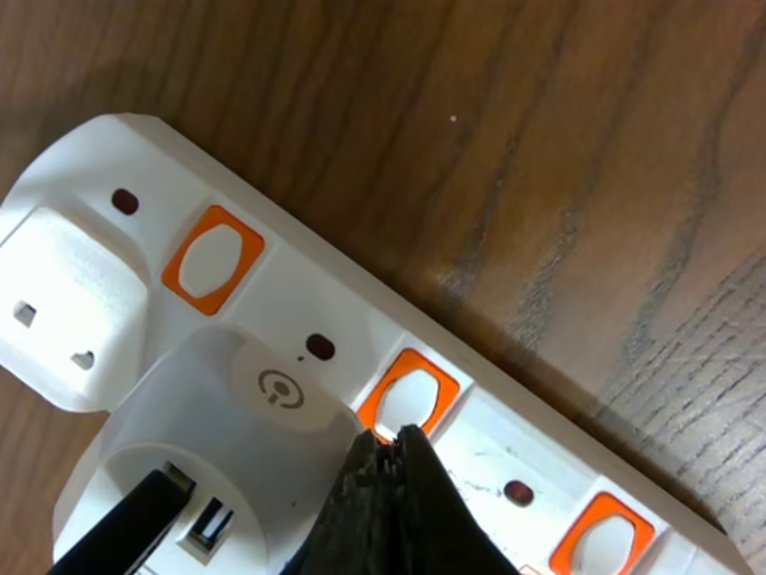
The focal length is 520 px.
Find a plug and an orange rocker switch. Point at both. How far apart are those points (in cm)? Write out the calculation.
Plug: pixel (63, 294), depth ≈ 12.1 cm
Orange rocker switch: pixel (414, 396), depth ≈ 11.6 cm
Gap in the image plane ≈ 8.5 cm
Depth gap = 12.1 − 11.6 = 0.5 cm
Distance = √(gap in the image plane² + depth gap²) = √(8.5² + 0.5²) = 8.5 cm
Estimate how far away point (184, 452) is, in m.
0.088
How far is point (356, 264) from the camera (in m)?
0.129
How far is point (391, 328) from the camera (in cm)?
11.7
